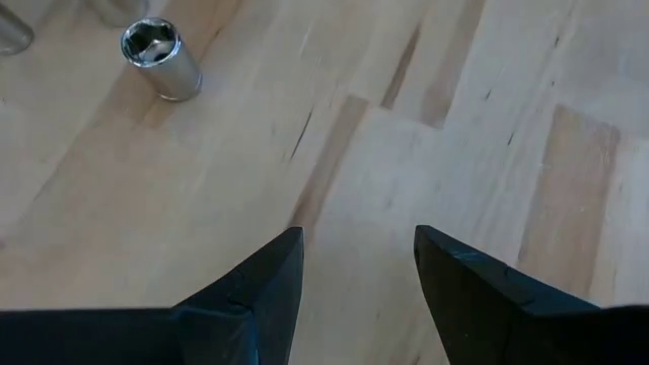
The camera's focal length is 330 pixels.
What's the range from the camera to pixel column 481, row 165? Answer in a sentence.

The distance between the camera and pixel column 481, row 165 comes out to 5.3in.

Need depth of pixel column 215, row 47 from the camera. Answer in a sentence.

From the viewpoint of this photo, pixel column 215, row 47 is 5.6in away.

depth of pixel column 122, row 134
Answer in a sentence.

The distance between the lens and pixel column 122, row 134 is 5.1in.

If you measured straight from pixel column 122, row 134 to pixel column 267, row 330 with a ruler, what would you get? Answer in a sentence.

A string stretched from pixel column 122, row 134 to pixel column 267, row 330 would measure 4.2in.

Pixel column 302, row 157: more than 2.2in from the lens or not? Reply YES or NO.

YES

